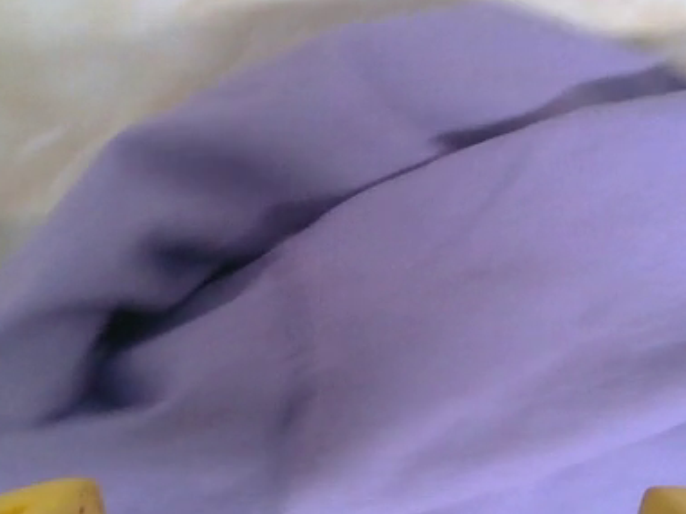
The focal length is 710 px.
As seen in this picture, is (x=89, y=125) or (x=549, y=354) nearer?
(x=549, y=354)

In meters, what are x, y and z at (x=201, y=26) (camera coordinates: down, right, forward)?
(-0.084, -0.051, 0.259)

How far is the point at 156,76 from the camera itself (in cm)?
25.6

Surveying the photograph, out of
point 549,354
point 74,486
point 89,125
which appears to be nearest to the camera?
point 74,486

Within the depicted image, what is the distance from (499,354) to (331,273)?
51mm

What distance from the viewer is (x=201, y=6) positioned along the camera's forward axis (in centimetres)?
26.1

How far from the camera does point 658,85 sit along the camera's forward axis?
0.787 ft

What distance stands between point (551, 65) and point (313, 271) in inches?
3.95

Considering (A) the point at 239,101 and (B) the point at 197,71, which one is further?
(B) the point at 197,71

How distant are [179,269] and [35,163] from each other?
0.086m

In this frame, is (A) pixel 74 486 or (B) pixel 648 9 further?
(B) pixel 648 9

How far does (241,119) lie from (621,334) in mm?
122

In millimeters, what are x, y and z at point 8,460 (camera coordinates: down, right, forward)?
(49, -80, 171)

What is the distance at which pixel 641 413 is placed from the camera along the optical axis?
0.613 feet

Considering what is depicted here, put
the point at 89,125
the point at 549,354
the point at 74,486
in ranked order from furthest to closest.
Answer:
the point at 89,125 → the point at 549,354 → the point at 74,486

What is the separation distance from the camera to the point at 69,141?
0.827 ft

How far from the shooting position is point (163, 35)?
0.259 m

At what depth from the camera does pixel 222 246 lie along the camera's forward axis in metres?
0.206

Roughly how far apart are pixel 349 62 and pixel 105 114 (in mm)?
98

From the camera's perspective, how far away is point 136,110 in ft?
0.833

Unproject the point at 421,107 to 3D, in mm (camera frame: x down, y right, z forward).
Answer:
(-44, 23, 211)

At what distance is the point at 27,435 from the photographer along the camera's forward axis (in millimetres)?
176

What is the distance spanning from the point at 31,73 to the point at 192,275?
0.110 metres
